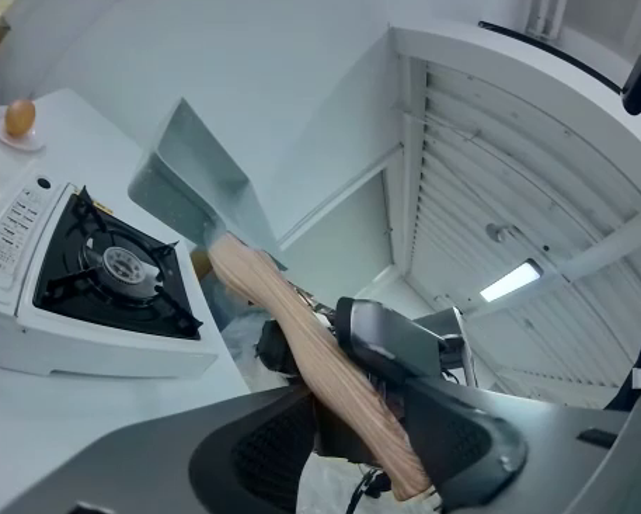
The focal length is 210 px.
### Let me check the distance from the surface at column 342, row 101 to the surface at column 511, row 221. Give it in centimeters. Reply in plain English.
The actual distance between the surface at column 342, row 101 and the surface at column 511, row 221 is close to 183.8 cm.

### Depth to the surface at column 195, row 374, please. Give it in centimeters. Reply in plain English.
Looking through the camera, the surface at column 195, row 374 is about 28.8 cm away.

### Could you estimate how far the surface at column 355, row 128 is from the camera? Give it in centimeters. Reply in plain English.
From the viewpoint of this photo, the surface at column 355, row 128 is 155.7 cm away.

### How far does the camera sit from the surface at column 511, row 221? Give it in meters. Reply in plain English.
In this image, the depth of the surface at column 511, row 221 is roughly 1.525 m.

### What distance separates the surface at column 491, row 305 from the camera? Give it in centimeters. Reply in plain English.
From where the picture was taken, the surface at column 491, row 305 is about 244.1 cm away.

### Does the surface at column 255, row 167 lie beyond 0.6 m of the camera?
yep

